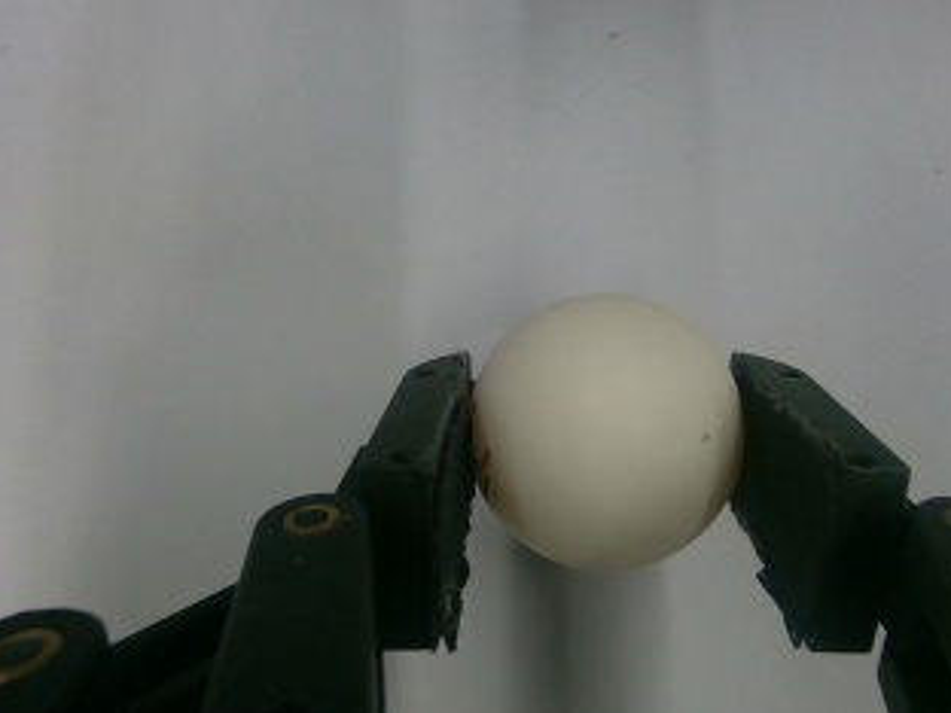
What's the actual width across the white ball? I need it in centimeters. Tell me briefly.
Something like 3.3 cm.
